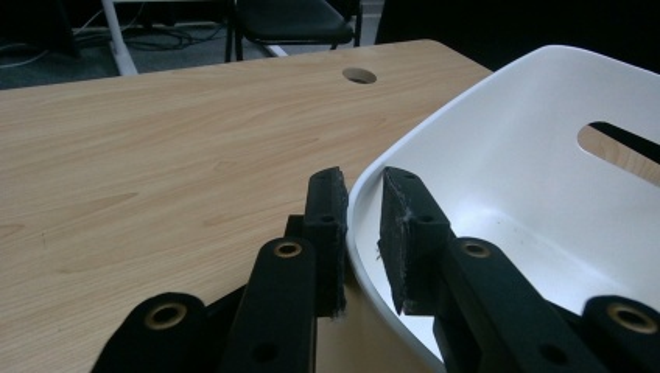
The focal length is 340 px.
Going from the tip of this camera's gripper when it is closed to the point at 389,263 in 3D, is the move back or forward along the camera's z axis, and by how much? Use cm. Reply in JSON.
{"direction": "back", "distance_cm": 2.2}

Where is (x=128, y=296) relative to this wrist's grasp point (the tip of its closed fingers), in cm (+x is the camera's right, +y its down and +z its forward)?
(-13.5, 6.2, 9.5)

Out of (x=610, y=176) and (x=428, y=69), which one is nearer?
(x=610, y=176)

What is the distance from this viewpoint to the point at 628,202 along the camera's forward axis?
0.232 metres

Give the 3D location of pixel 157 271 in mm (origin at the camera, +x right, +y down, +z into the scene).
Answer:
(-113, 56, 222)

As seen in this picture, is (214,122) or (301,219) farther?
(214,122)

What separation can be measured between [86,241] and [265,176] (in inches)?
5.51

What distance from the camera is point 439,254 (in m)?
0.075

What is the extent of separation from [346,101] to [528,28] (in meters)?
0.851

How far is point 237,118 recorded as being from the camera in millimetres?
359

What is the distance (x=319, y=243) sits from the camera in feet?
0.250

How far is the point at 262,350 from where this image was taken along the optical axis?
0.048 metres

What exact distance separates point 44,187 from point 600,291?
42.1cm

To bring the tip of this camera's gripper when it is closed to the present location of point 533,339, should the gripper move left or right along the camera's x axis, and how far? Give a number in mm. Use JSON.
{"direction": "right", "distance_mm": 19}

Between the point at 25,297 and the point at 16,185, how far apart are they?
106 mm

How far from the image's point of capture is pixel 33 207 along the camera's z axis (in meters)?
0.244

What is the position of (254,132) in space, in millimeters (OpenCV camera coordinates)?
(-76, -55, 347)

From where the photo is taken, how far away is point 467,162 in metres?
0.227

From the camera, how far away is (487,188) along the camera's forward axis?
0.260 m

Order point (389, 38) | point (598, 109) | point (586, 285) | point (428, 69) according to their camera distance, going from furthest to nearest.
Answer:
point (389, 38), point (428, 69), point (586, 285), point (598, 109)

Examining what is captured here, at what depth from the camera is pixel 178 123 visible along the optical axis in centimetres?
34.0

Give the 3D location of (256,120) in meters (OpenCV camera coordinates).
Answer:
(-0.078, -0.071, 0.363)

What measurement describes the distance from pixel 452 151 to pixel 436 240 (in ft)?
0.442

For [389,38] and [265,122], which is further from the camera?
[389,38]

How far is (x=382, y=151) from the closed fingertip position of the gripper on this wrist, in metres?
0.252

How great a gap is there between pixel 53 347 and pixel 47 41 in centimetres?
159.2

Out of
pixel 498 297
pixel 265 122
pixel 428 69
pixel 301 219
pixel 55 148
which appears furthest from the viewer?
pixel 428 69
